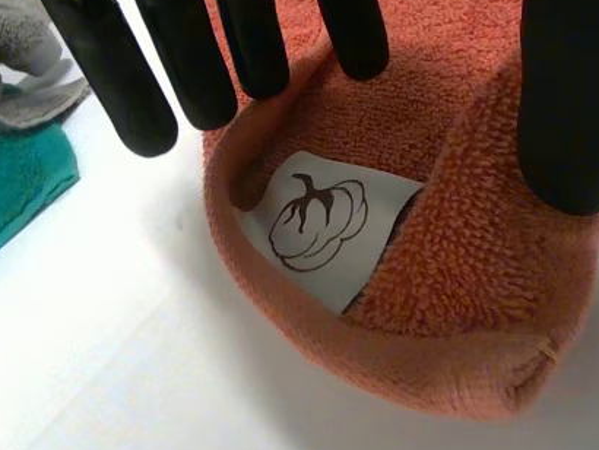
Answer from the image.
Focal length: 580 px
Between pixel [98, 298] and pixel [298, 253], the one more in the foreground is pixel [298, 253].
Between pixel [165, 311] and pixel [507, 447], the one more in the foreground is pixel [507, 447].
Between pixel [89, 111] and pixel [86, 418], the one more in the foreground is pixel [86, 418].
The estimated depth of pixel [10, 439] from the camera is 16 cm.
